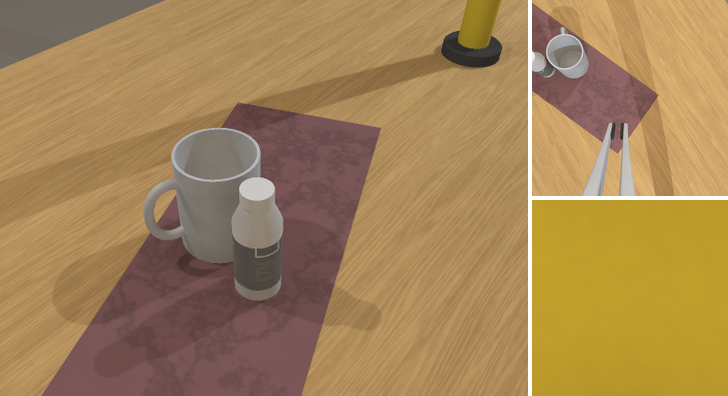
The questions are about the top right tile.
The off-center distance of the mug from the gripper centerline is 16.7cm left.
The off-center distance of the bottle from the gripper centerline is 20.0cm left.
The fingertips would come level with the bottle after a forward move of 26.3cm.
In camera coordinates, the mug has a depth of 52.1cm.
